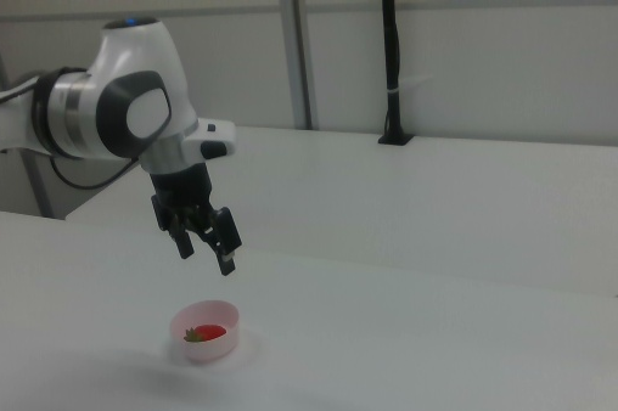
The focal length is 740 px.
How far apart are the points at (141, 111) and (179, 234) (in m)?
0.27
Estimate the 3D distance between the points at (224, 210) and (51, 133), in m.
0.24
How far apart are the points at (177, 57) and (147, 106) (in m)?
0.10
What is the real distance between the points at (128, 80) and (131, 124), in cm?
5.0
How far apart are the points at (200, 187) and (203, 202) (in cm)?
2.1
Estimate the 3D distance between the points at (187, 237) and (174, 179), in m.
0.15
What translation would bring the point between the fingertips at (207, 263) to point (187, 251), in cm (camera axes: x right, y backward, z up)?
-3.1, -2.4, 1.9
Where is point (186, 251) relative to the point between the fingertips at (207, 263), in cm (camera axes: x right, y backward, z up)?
-3.3, -2.2, 1.9
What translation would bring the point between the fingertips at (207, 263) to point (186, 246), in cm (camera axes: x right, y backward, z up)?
-3.3, -2.0, 2.6
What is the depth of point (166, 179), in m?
0.95
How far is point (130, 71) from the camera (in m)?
0.83
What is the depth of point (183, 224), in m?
1.03
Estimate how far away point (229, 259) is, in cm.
101.7
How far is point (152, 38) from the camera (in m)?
0.85
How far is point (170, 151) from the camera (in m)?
0.92
